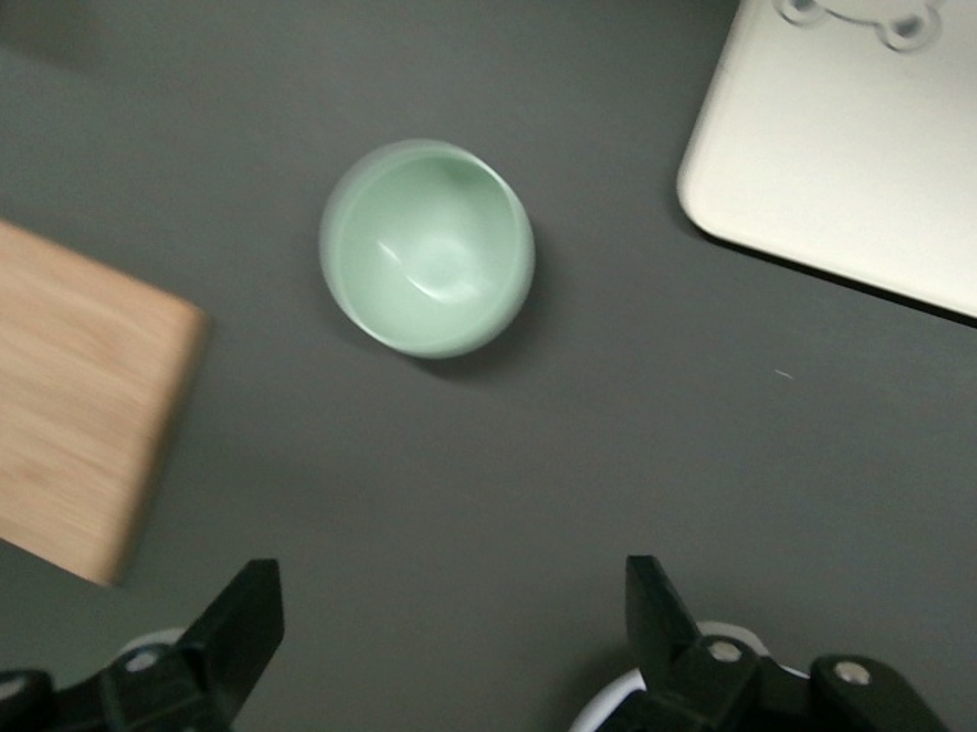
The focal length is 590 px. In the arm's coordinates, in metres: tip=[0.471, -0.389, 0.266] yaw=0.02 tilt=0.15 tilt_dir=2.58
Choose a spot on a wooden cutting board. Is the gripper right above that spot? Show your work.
Wooden cutting board: at (96, 343)
Where the gripper would land: (528, 454)
Gap right in the picture ≈ -0.340 m
Gap up in the picture ≈ 0.090 m
Picture right, in the arm's axes = (cos(yaw), sin(yaw)) = (cos(0.02), sin(0.02)) = (1.000, 0.020)
Picture up, in the arm's axes = (-sin(yaw), cos(yaw)) = (-0.020, 1.000)
Move = gap right × picture right + gap up × picture up = -0.340 × (1.000, 0.020) + 0.090 × (-0.020, 1.000) = (-0.342, 0.083) m
New position = tip + move = (0.471, -0.389) + (-0.342, 0.083) = (0.129, -0.306) m
Distance to move = √((-0.342)² + 0.083²) = 0.352 m
Lined up (within 0.02 m)? 0.352 ≥ 0.02, so no
